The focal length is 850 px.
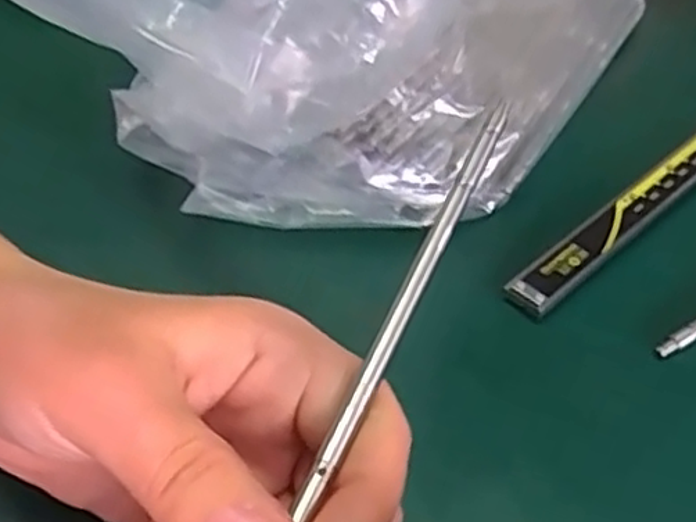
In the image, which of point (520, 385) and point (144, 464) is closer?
point (144, 464)

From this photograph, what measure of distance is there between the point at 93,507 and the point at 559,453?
13.6 centimetres

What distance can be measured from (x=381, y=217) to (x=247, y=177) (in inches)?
1.90

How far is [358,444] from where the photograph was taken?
184 millimetres

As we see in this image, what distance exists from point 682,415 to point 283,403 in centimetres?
13.7

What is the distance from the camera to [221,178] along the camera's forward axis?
0.301 metres

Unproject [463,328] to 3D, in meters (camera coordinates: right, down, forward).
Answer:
(0.039, 0.023, 0.283)

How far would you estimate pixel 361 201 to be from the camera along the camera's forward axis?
29.7cm

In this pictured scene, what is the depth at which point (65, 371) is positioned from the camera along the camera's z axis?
7.00 inches

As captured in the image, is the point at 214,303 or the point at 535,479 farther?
the point at 535,479

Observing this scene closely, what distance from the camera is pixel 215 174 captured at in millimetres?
301

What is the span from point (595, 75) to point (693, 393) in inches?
6.30

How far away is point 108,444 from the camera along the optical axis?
17.3 centimetres

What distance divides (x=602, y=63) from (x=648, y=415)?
174 millimetres

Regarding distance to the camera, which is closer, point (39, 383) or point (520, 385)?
point (39, 383)

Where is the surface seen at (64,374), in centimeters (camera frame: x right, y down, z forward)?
(-5.7, 2.3, 17.8)

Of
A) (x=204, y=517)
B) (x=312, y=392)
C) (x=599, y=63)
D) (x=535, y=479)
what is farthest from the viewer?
(x=599, y=63)

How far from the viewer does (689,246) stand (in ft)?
0.991

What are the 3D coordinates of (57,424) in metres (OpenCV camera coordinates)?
(-0.059, 0.033, 0.178)

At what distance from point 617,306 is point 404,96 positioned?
101 millimetres

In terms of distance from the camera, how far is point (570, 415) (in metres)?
0.262

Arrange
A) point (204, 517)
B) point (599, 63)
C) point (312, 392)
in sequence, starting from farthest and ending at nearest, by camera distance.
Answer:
point (599, 63), point (312, 392), point (204, 517)

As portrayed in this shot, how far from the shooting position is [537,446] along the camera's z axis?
26.0 centimetres
